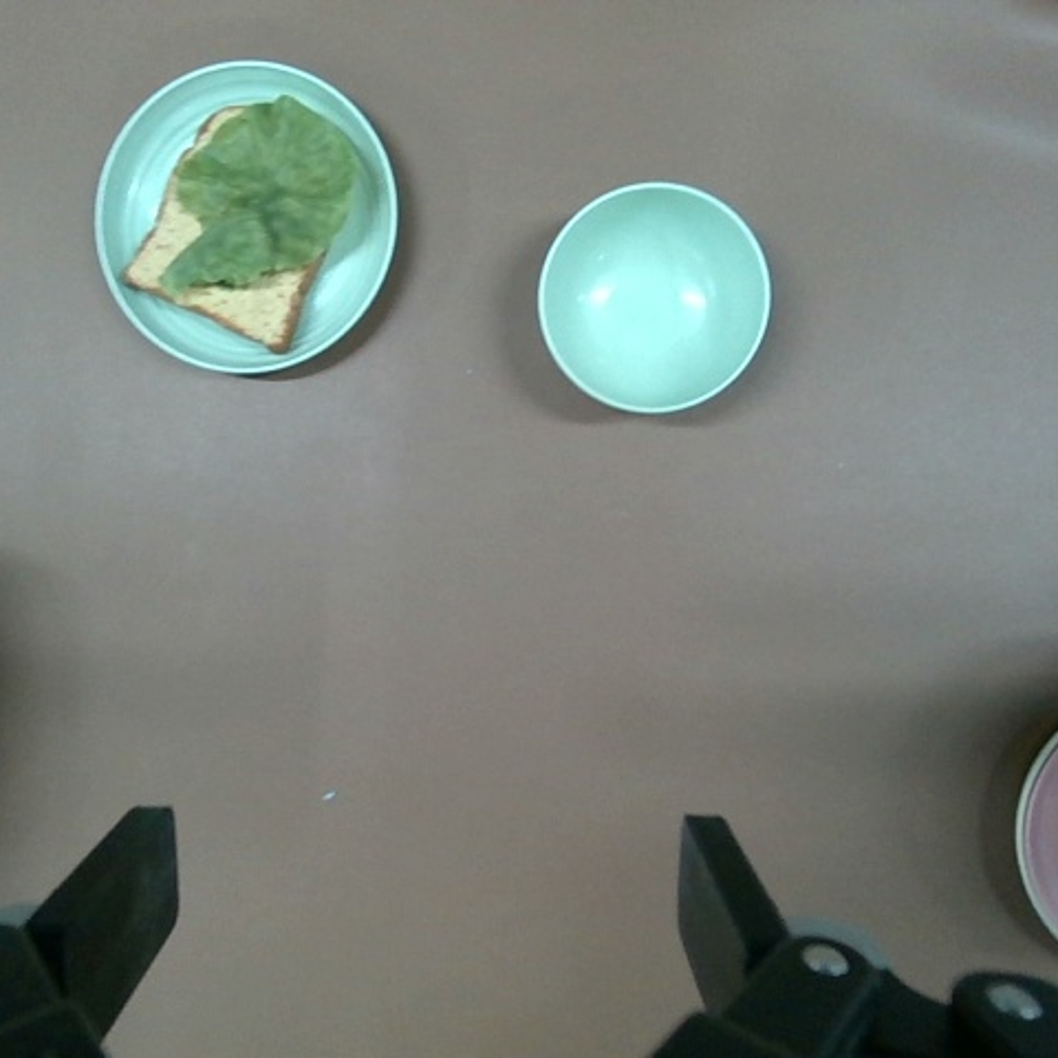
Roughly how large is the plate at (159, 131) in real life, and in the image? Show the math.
True size ≈ 19.8 cm
Edges: (246, 62), (246, 373)
Apparent size = 373 − 62 = 311 px
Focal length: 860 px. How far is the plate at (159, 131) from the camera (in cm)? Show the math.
Distance from the camera = focal length × true size / apparent size = 860 × 19.8 / 311 = 54.8 cm
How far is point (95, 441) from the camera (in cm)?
58.5
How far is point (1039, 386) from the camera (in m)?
0.539
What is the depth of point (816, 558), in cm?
55.4
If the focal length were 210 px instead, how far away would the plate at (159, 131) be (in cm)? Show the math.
Distance from the camera = focal length × true size / apparent size = 210 × 19.8 / 311 = 13.4 cm
